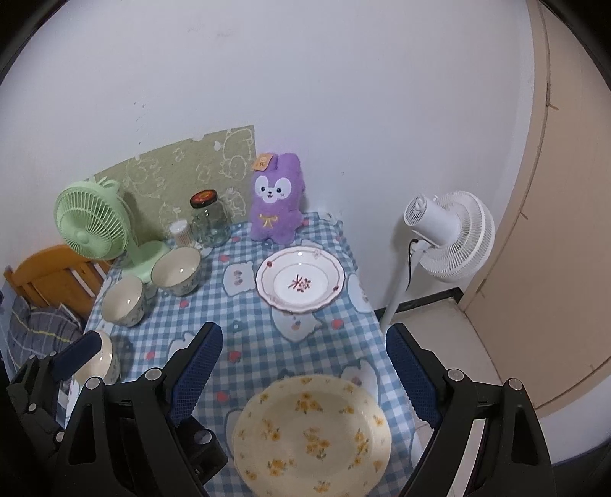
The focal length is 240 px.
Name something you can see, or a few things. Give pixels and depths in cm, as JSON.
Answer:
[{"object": "white plate", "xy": [300, 283], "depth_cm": 48.7}]

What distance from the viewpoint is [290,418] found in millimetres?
282

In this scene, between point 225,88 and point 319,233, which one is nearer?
point 225,88

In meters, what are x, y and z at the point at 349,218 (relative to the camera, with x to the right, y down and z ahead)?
(0.146, -0.140, 0.733)

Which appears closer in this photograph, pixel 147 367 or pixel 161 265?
pixel 147 367

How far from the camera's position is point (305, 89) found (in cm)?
44.6

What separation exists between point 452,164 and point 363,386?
2.452ft

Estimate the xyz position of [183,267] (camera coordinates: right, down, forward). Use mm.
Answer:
(-277, 11, 495)

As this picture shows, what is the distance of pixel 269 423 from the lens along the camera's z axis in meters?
0.27

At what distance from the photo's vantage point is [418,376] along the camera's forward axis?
75 millimetres

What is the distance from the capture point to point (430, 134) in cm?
56.2

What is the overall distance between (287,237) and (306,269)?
109 mm

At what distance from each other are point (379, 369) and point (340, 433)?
12.8cm

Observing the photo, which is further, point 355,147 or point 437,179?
point 437,179

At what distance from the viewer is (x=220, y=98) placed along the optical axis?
423 mm

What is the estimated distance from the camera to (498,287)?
34.86 inches

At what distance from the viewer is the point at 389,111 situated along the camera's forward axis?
50.5 cm

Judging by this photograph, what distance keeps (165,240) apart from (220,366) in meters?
0.47
